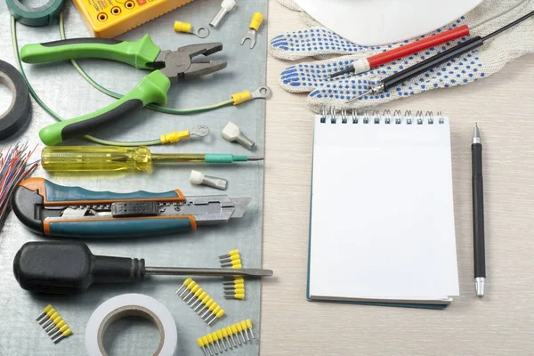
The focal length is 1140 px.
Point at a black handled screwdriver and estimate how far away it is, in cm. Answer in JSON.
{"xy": [93, 268], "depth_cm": 88.0}
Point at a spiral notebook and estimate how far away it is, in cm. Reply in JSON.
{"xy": [382, 211], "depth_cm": 93.3}
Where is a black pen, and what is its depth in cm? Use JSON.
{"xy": [478, 213], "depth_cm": 93.7}
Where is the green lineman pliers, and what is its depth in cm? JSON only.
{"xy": [127, 56], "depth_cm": 96.9}
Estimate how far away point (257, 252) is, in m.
0.924
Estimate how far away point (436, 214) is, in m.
0.932
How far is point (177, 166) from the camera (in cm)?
95.2
